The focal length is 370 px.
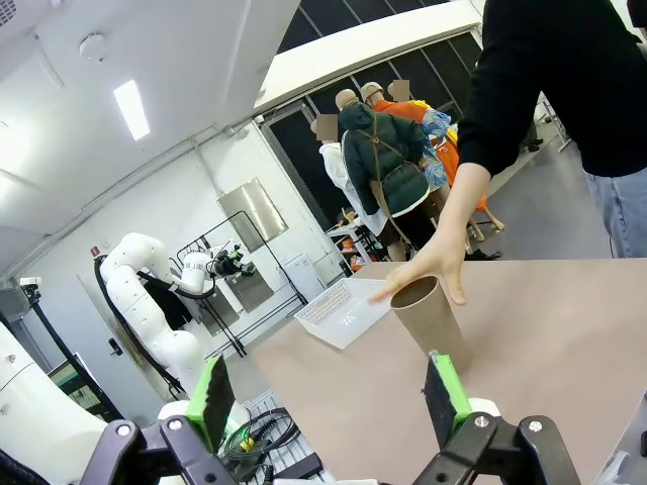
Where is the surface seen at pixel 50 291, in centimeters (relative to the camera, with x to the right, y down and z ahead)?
(-311.1, 40.5, 330.6)

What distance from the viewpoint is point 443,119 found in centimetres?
241.5

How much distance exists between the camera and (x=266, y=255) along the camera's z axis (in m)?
4.544

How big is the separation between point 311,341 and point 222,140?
389.7 cm

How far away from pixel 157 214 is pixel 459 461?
442.5cm

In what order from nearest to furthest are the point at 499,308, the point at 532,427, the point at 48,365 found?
the point at 532,427
the point at 499,308
the point at 48,365

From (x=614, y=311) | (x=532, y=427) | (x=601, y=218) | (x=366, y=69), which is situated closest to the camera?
(x=532, y=427)

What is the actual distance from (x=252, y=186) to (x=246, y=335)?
73.47 inches

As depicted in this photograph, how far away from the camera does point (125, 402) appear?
11.710ft

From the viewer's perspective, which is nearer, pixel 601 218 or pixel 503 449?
pixel 503 449

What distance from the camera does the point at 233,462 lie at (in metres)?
0.883

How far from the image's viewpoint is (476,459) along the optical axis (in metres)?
0.076

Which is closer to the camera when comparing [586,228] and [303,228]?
[586,228]

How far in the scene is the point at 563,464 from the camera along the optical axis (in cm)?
6.7

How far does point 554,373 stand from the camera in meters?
0.427

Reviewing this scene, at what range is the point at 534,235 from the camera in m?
2.692

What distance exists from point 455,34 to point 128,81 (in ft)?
20.186

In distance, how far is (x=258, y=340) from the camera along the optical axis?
14.424 feet

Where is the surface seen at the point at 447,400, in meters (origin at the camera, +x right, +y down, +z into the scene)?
(0.039, 0.046, 0.106)

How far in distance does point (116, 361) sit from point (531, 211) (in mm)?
4639

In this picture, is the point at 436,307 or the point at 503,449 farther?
the point at 436,307

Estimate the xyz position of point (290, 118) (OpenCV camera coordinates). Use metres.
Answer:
(-0.475, -1.895, 4.815)

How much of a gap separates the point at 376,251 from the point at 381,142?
146.5 centimetres
